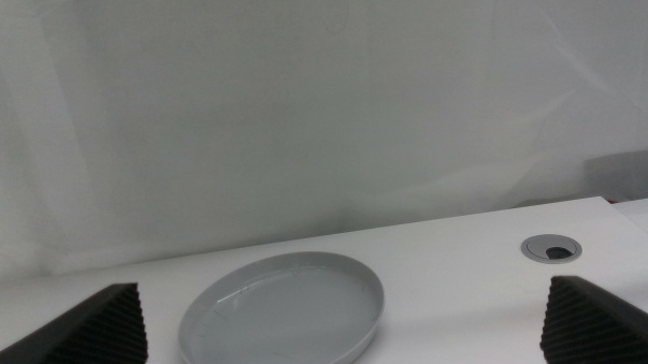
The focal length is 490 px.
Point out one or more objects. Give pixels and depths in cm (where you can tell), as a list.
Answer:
- round cable grommet (550, 247)
- grey bowl (286, 316): 45.3 cm

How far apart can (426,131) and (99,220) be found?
1.352ft

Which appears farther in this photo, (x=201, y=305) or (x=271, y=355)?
(x=201, y=305)

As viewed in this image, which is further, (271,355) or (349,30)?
(349,30)

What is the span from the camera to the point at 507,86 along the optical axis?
0.585 meters

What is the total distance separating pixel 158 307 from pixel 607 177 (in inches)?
22.92

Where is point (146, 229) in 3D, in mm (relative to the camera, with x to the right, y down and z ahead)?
(-219, 58, 604)

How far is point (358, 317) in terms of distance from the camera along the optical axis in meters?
0.436

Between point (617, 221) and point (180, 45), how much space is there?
1.719 ft

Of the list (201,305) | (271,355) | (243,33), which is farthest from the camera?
(243,33)

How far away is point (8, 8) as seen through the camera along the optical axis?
0.496 metres

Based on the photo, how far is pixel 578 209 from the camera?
59.5 centimetres

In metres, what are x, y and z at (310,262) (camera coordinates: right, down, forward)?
(-0.015, 0.088, 0.529)

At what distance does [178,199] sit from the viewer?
1.938 feet

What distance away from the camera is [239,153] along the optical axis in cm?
57.8

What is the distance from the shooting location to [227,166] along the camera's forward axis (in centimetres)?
58.3

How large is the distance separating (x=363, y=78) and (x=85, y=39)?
301 mm

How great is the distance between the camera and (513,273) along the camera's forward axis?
1.555 feet
